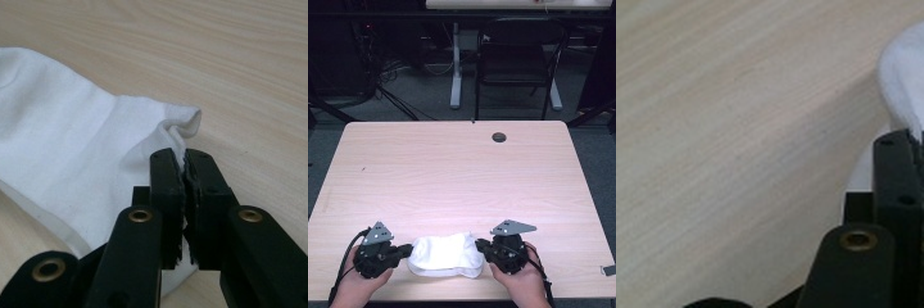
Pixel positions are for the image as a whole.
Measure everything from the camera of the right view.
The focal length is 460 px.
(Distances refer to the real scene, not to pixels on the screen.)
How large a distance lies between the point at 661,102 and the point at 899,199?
0.12m

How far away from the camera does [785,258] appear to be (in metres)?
0.15

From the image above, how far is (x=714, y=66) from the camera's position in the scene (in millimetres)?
188

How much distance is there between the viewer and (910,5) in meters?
0.20

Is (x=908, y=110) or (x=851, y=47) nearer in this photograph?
(x=908, y=110)

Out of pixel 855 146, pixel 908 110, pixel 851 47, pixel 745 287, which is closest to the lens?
pixel 908 110

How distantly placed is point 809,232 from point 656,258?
0.05 meters

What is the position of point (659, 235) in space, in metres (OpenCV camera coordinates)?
(-0.034, 0.026, 0.159)

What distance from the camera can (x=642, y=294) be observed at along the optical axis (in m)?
0.15

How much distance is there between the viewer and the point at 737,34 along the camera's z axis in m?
0.20

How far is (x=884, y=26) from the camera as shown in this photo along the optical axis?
19.5 cm

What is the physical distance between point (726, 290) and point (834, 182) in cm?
5.0

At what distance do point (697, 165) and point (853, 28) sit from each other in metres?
0.09

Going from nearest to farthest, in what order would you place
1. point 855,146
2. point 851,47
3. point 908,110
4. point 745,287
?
point 908,110, point 745,287, point 855,146, point 851,47

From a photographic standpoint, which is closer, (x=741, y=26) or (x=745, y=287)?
(x=745, y=287)

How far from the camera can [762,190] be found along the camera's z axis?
0.537ft

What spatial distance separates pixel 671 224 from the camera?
160mm

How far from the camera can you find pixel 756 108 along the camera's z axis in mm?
179

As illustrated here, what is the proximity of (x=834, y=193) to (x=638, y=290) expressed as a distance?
0.222 feet

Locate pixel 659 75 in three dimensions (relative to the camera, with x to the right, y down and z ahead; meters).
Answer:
(-0.040, -0.030, 0.187)

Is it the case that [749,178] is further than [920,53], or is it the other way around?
[749,178]

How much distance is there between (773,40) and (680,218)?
0.264 feet

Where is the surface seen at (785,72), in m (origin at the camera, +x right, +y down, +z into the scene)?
(0.007, -0.032, 0.185)
